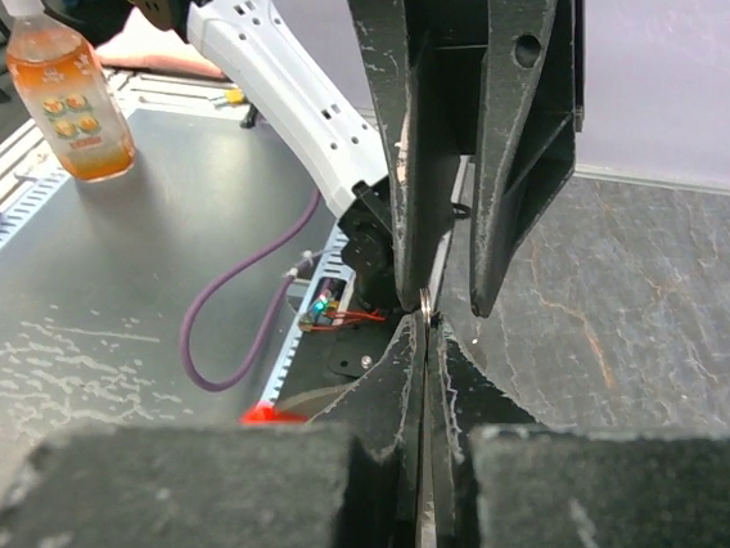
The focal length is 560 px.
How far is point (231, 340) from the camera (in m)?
0.51
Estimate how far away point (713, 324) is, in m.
0.54
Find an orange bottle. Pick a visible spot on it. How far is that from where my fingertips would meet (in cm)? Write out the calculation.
Where the fingertips would meet: pixel (428, 325), depth: about 15.0 cm
Orange bottle: pixel (53, 62), depth: about 55.1 cm
Ahead = object depth - fingertip depth = 55.1 - 15.0 = 40.1 cm
Right of the fingertips: about -38.0 cm
Down from the fingertips: about -21.7 cm
Distance = sqrt(ahead^2 + right^2 + down^2) = sqrt(40.1^2 + (-38.0)^2 + (-21.7)^2) = 59.4 cm
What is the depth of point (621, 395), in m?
0.48
